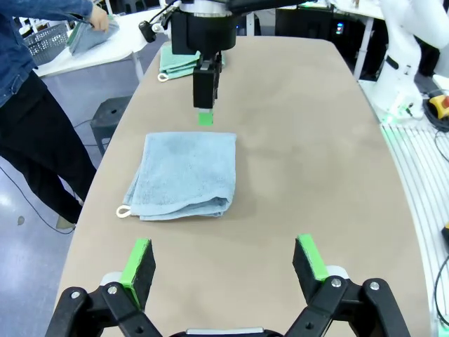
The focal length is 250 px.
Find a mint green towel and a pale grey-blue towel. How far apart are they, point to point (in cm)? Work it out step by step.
Mint green towel: pixel (177, 62), depth ≈ 66.2 cm
Pale grey-blue towel: pixel (184, 175), depth ≈ 44.7 cm
Gap in the image plane ≈ 31.9 cm
Depth gap = 66.2 - 44.7 = 21.5 cm
Distance = sqrt(gap in the image plane^2 + depth gap^2) = sqrt(31.9^2 + 21.5^2) = 38.5 cm
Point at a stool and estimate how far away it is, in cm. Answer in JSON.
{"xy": [112, 116], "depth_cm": 132.4}
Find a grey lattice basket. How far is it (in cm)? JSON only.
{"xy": [50, 38], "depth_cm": 88.3}
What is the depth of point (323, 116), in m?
0.519
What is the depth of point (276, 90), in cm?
58.4
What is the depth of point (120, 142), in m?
0.515
